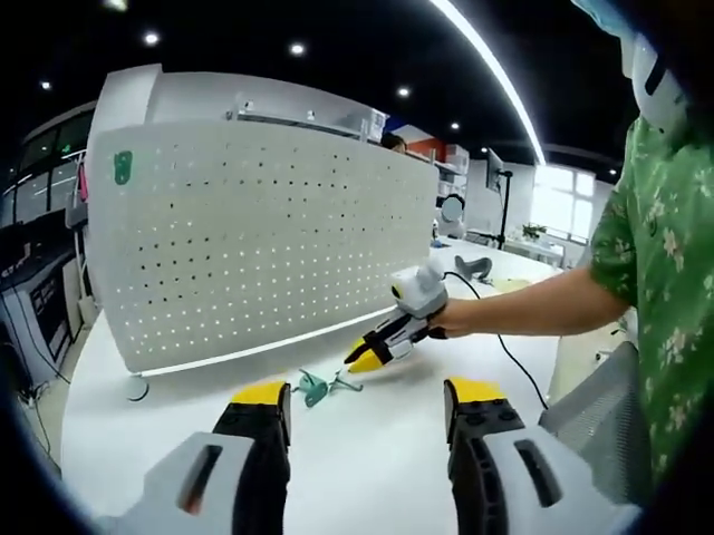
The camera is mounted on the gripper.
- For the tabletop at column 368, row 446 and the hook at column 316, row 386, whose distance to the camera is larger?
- Looks like the hook.
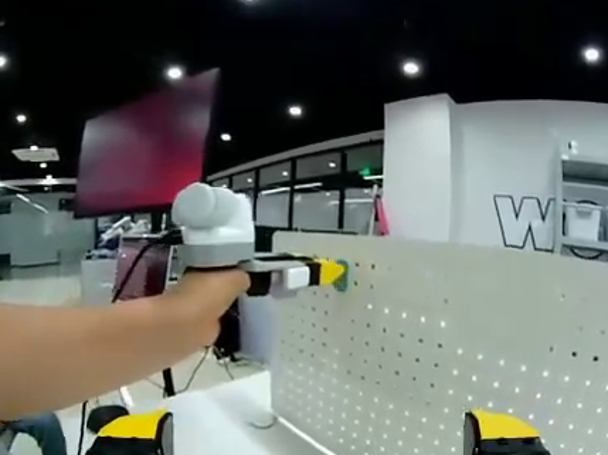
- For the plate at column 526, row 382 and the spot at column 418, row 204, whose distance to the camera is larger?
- Looks like the spot at column 418, row 204.
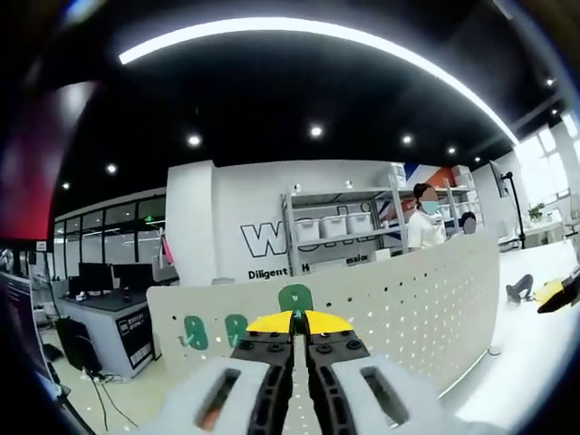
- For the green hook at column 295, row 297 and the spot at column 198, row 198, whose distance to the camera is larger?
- Looks like the spot at column 198, row 198.
